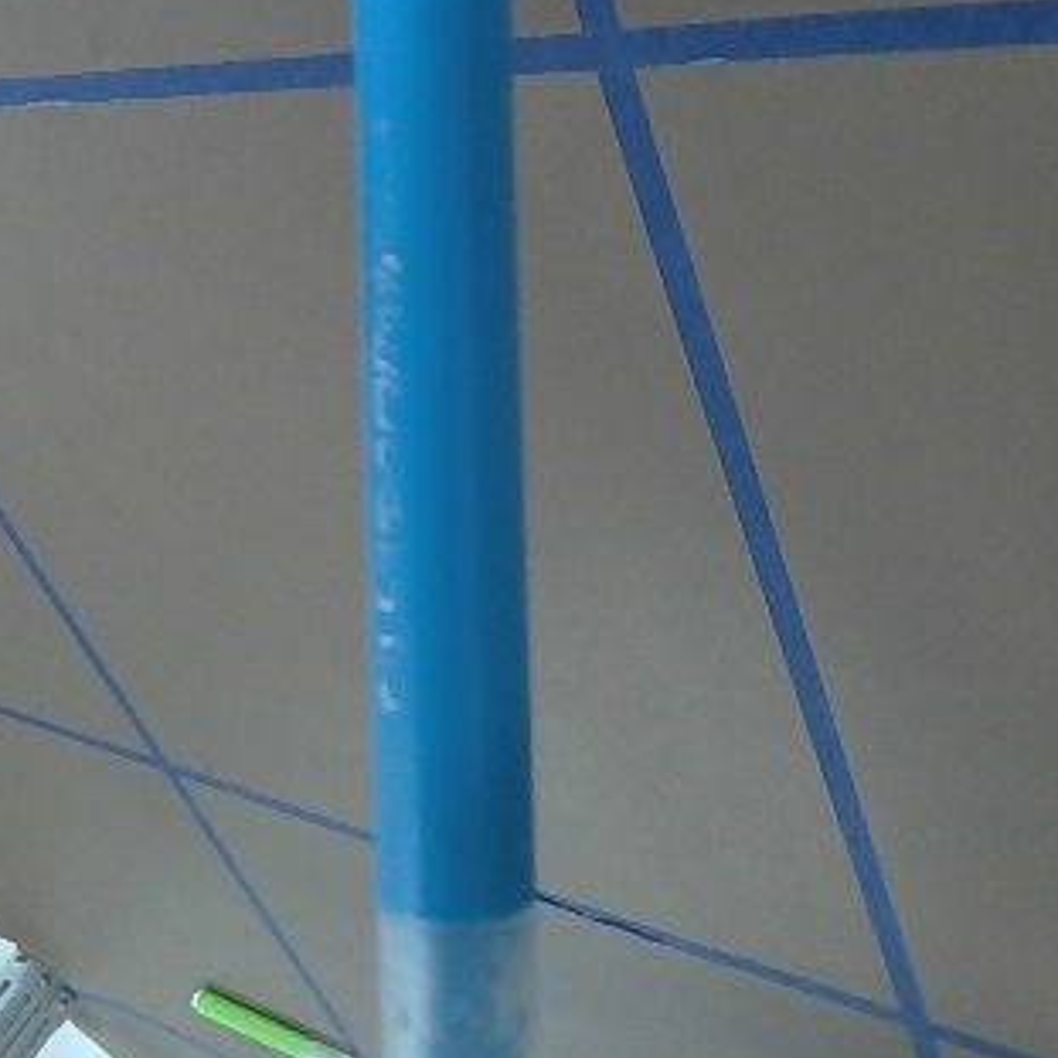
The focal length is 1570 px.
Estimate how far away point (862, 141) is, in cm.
34.8
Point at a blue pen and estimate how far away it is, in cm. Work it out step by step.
Pixel: (437, 498)
Edge pixels: (368, 545), (524, 541)
Size in the image = sqrt((524 - 368)^2 + (545 - 541)^2) = 156 px
Physical size ≈ 1.4 cm
Depth = focal length * physical size / size in the image = 1570 * 1.4 / 156 = 14.1 cm
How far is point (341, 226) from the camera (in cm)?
46.9
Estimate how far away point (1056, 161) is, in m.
0.325
